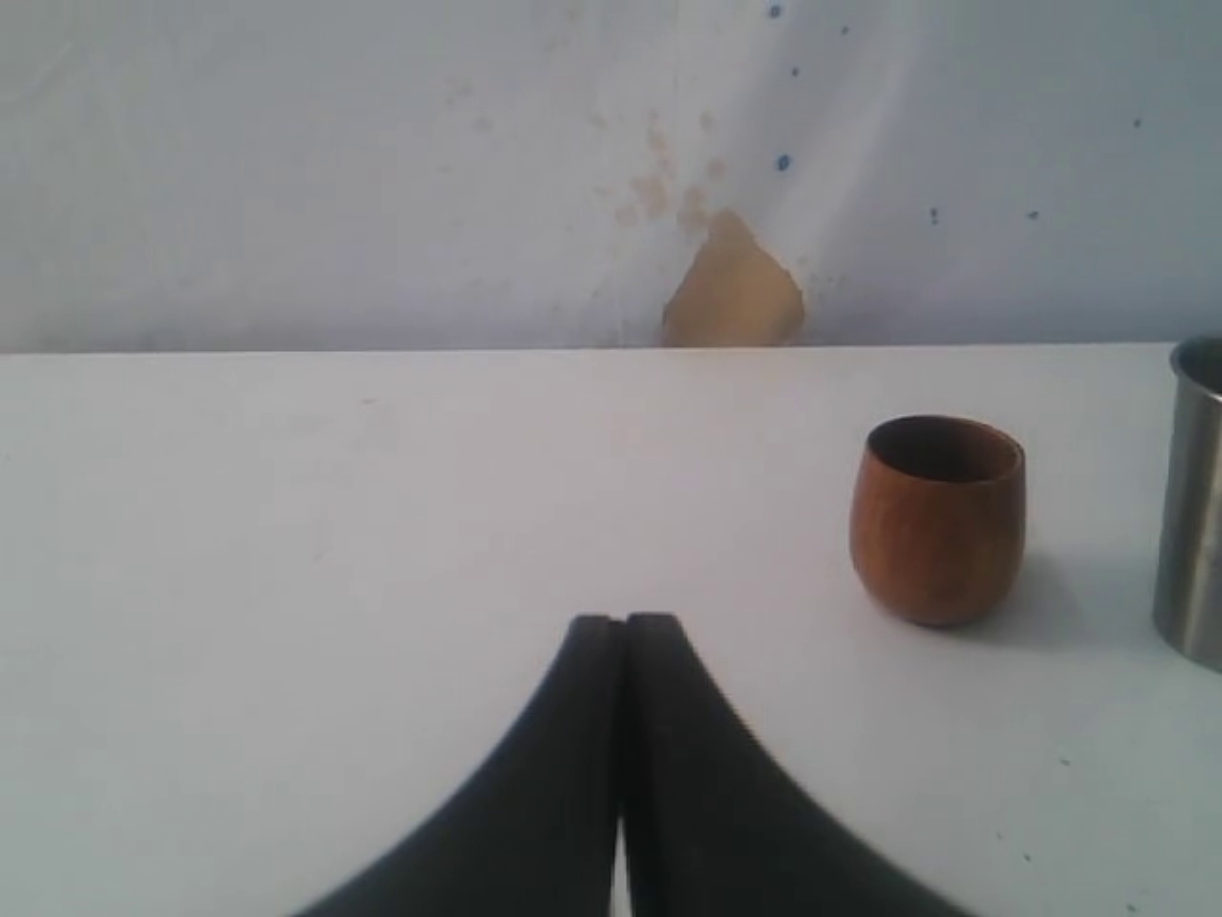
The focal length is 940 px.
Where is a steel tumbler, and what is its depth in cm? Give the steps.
Pixel: (1196, 507)
Edges: (1187, 341), (1187, 658)
Size in pixels = 658 - 341 = 317 px
Actual size: about 13.1 cm
Distance from the camera = focal length * actual size / size in pixels = 940 * 13.1 / 317 = 38.8 cm
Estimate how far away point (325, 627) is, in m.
0.436
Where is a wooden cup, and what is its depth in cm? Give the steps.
Pixel: (938, 518)
Edges: (938, 417), (938, 627)
Size in pixels = 627 - 417 = 210 px
Actual size: about 9.3 cm
Distance from the camera = focal length * actual size / size in pixels = 940 * 9.3 / 210 = 41.6 cm
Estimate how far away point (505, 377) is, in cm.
67.0
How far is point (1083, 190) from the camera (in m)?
0.638
